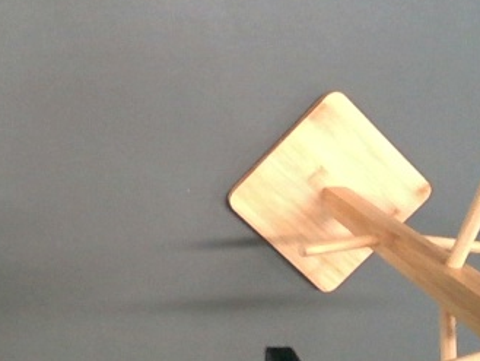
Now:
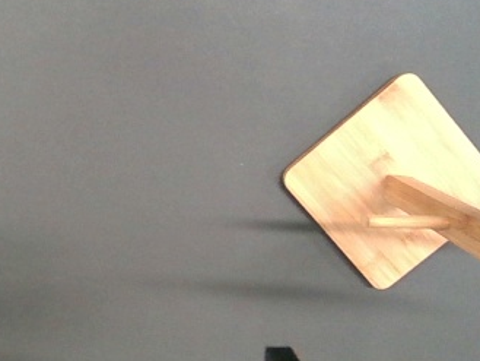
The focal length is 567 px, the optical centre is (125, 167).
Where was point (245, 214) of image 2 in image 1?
[196, 236]
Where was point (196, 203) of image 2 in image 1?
[148, 231]
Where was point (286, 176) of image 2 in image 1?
[231, 197]
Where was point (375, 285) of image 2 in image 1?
[322, 288]
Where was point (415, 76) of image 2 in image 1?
[340, 94]
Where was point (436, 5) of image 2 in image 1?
[354, 25]
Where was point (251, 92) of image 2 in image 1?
[190, 122]
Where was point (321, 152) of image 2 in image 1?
[261, 173]
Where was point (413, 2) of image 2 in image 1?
[333, 24]
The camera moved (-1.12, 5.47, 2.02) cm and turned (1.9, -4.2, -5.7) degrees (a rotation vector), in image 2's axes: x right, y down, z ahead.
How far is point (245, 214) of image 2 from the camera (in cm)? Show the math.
In image 1: (196, 236)
Lens distortion: small
Corrected for the turn = (196, 236) rotated by (-1.9, 4.2, 5.7) degrees = (231, 265)
Parallax in y = 265 - 214 = 51 px
Pixels from centre = 265 - 167 = 98 px
Depth = (focal length * move down - pixels from centre * move ahead) / parallax = (567 * 5.47 - 98 * 2.02) / 51 = (3101.49 - 197.96) / 51 = 2903.53 / 51 = 56.9 cm
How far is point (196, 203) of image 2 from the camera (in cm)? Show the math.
In image 1: (148, 231)
Lens distortion: small
Corrected for the turn = (148, 231) rotated by (-1.9, 4.2, 5.7) degrees = (182, 255)
Parallax in y = 255 - 203 = 52 px
Pixels from centre = 255 - 167 = 88 px
Depth = (focal length * move down - pixels from centre * move ahead) / parallax = (567 * 5.47 - 88 * 2.02) / 52 = (3101.49 - 177.76) / 52 = 2923.73 / 52 = 56.2 cm
